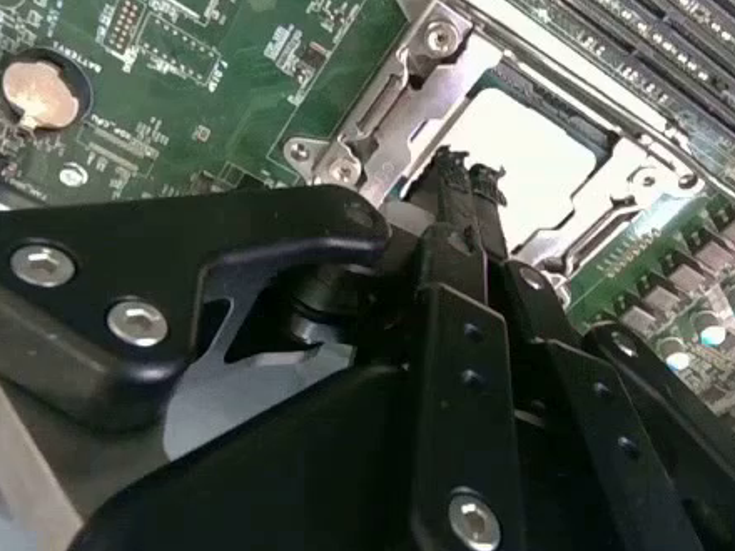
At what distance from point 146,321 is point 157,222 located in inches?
0.74

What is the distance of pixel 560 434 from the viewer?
3.44 inches

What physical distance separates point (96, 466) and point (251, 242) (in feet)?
0.116

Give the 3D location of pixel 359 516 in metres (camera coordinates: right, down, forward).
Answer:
(-0.001, 0.024, 0.067)

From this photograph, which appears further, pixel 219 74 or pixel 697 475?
pixel 219 74

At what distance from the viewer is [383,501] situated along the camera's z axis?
70 mm

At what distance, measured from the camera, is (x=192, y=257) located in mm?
84

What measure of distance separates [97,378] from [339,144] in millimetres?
120

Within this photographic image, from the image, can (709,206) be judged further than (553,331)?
Yes

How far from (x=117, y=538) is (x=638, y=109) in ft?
0.516

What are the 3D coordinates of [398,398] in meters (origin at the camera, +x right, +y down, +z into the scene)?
(0.004, 0.015, 0.084)

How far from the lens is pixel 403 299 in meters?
0.111

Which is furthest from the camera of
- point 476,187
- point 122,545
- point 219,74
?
point 219,74

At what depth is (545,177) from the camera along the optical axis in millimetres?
175

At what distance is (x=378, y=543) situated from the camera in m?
0.065

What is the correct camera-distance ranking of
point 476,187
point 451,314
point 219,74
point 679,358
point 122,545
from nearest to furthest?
point 122,545 → point 451,314 → point 476,187 → point 219,74 → point 679,358

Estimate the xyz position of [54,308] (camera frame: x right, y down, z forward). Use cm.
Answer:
(-3.2, 0.3, 6.9)

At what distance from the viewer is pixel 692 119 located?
16.7cm

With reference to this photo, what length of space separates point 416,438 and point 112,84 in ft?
0.488

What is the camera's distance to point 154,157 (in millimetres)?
193

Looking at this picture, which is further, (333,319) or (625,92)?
(625,92)

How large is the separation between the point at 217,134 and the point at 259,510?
0.461 feet

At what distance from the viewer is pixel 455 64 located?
0.158 meters
